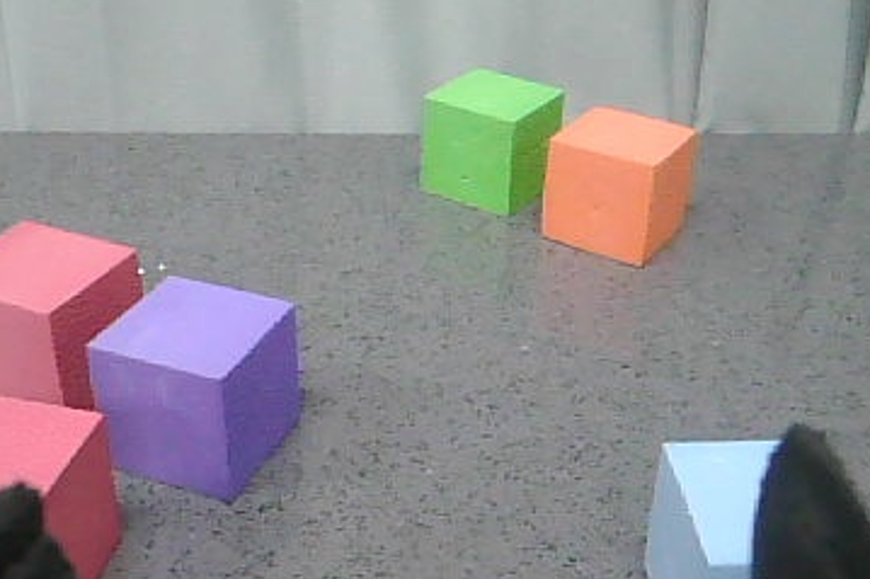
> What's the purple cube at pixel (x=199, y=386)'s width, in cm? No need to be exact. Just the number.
9
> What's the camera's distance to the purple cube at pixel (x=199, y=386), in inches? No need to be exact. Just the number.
17
